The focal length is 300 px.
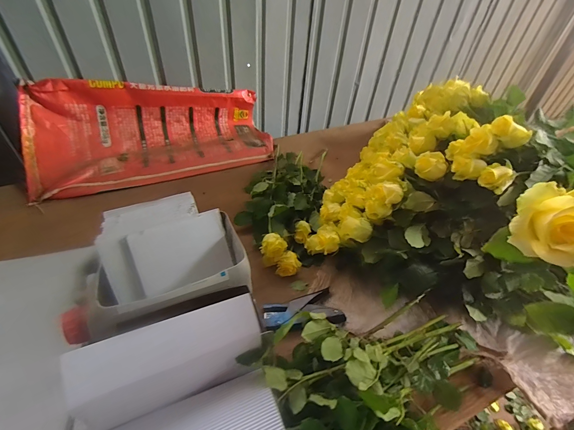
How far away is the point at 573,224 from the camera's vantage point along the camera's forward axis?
0.770 ft

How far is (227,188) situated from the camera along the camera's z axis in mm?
842

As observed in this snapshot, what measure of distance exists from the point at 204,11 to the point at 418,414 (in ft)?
3.621

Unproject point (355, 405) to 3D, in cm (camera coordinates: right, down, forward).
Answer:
(8.9, 25.0, 38.7)

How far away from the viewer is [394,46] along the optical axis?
1381 mm

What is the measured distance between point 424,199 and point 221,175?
1.843 ft

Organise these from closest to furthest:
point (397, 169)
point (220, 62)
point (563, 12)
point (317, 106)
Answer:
point (397, 169)
point (220, 62)
point (317, 106)
point (563, 12)

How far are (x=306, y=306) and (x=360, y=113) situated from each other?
3.764 ft

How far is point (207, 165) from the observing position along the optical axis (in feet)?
2.947

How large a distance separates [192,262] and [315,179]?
0.461m

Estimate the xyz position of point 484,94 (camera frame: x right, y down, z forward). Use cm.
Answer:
(39.9, -24.5, 59.8)

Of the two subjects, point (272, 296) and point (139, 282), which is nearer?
point (139, 282)

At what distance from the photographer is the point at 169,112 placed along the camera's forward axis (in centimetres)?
101.0

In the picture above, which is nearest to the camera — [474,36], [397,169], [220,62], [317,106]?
[397,169]

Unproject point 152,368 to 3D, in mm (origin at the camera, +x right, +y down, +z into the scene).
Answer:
(-174, 198, 381)

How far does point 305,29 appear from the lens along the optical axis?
106.7cm

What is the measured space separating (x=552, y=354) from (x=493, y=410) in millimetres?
990

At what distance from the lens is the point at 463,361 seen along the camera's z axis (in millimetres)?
482

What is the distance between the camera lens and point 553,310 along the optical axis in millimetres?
413

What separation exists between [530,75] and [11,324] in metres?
2.676

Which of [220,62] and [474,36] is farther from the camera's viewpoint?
[474,36]

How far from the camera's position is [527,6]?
1.493 meters

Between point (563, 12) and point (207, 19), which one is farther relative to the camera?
point (563, 12)
